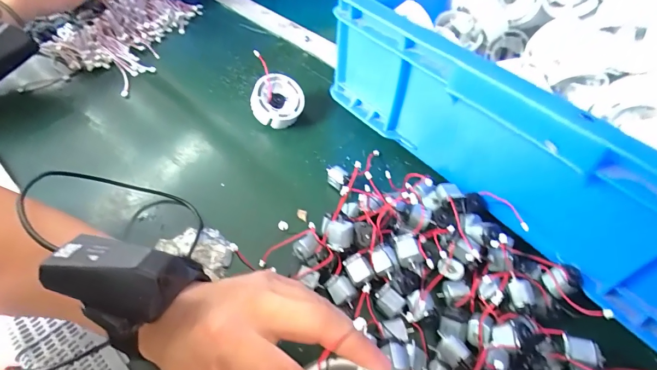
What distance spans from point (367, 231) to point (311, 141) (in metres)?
0.154

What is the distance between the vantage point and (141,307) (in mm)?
177

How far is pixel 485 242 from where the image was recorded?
28.1 centimetres

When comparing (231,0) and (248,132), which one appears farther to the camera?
(231,0)

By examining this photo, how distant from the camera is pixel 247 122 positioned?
1.376ft

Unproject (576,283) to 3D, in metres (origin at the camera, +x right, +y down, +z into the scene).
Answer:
(0.176, 0.070, 0.252)

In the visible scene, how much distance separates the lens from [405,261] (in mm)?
276

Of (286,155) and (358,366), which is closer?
(358,366)

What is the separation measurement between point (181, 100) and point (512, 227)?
39.9 centimetres

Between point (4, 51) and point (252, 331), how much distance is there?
0.431 meters

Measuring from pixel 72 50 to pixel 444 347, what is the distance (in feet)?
1.829

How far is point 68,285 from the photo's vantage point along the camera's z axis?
0.604ft

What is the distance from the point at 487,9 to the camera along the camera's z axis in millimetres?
390

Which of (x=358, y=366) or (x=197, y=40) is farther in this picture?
(x=197, y=40)

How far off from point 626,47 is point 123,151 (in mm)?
543

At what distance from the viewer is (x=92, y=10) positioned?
0.540 meters

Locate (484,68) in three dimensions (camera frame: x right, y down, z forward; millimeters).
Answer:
(106, -80, 242)

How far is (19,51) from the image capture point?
1.254 feet

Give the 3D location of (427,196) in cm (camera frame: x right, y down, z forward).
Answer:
(9.0, 1.0, 32.2)

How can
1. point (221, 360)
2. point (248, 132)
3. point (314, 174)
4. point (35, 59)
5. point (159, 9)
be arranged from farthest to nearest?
point (159, 9), point (35, 59), point (248, 132), point (314, 174), point (221, 360)

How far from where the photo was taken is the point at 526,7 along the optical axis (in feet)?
1.251

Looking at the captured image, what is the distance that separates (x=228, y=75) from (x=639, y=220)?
0.431m

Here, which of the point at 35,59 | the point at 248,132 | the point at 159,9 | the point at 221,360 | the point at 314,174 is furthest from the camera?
the point at 159,9
